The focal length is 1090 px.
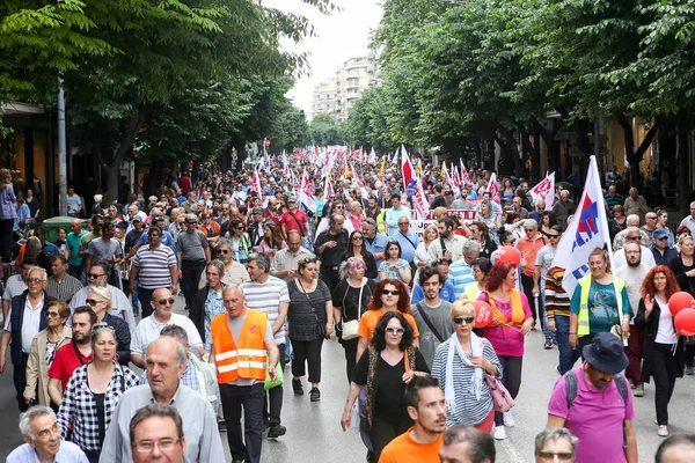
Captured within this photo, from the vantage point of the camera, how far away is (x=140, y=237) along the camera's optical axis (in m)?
16.3

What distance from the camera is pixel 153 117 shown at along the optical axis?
31.7 meters

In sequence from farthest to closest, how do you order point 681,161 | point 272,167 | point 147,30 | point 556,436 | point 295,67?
point 272,167 > point 681,161 > point 295,67 > point 147,30 > point 556,436

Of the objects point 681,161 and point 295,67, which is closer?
point 295,67

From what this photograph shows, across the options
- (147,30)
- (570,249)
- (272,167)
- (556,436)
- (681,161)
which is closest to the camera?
(556,436)

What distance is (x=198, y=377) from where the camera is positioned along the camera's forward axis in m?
6.72

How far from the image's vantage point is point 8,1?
1084 cm

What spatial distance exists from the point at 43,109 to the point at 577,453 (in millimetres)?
25298

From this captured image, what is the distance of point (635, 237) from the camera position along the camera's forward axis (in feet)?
40.0

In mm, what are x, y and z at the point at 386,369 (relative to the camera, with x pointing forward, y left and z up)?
(7309, -260, -927)

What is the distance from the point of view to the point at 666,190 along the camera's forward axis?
38.4 meters

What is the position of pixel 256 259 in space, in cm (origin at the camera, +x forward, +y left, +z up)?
(992, 83, -26)

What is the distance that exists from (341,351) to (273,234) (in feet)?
6.16

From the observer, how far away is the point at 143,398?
5293mm

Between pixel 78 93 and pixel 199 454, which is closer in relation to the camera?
pixel 199 454

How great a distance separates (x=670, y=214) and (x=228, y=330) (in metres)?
25.6

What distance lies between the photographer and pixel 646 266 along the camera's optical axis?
36.6 feet

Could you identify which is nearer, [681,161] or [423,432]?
[423,432]

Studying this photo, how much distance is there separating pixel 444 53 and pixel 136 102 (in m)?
13.9

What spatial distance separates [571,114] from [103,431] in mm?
23631

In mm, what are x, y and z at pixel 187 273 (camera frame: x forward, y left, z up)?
(15539, 2284, -602)

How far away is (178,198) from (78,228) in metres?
15.3

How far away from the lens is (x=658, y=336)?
10.0 metres
